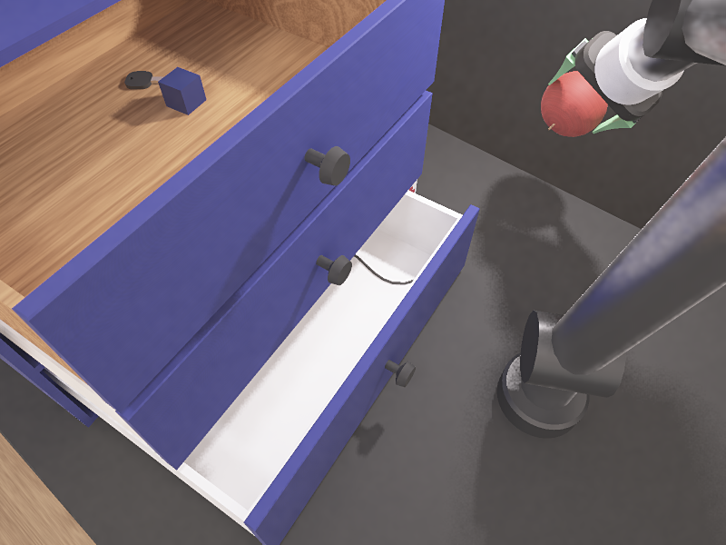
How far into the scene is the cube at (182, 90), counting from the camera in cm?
Its depth is about 47.1 cm.
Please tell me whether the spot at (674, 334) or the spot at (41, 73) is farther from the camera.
The spot at (674, 334), by depth.
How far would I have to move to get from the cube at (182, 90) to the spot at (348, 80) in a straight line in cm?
It comes to 17.7 cm.
